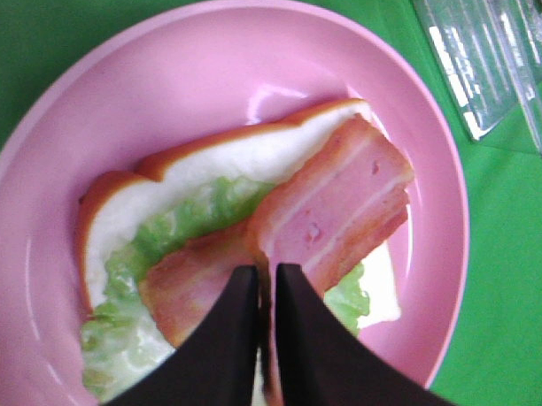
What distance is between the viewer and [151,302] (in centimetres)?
14.9

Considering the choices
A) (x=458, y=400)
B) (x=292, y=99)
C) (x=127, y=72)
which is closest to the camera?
(x=127, y=72)

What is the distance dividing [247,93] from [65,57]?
6.8cm

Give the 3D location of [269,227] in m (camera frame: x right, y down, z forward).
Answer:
(0.000, 0.009, 0.158)

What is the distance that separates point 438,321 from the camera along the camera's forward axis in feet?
0.74

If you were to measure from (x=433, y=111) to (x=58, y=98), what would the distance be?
154 mm

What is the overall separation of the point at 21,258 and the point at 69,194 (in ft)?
0.08

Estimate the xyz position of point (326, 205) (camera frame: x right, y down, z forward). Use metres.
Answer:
(0.022, 0.001, 0.172)

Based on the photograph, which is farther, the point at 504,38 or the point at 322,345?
the point at 504,38

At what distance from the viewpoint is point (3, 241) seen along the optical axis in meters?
0.13

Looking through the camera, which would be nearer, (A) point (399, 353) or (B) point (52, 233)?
(B) point (52, 233)

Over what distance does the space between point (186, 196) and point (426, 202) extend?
127 mm

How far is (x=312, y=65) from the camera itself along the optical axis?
0.605ft

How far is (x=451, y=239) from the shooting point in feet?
0.73

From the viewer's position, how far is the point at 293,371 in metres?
0.08

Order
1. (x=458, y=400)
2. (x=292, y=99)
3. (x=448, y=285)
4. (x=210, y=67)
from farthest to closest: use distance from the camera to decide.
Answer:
(x=458, y=400), (x=448, y=285), (x=292, y=99), (x=210, y=67)

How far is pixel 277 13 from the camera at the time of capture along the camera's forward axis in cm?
15.6

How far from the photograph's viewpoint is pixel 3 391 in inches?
5.41

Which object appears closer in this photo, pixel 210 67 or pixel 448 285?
pixel 210 67

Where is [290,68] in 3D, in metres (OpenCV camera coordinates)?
(0.008, -0.057, 0.182)

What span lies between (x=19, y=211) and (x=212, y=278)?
6.5 centimetres

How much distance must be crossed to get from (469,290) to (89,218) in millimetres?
227

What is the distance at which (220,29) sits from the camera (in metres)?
0.15
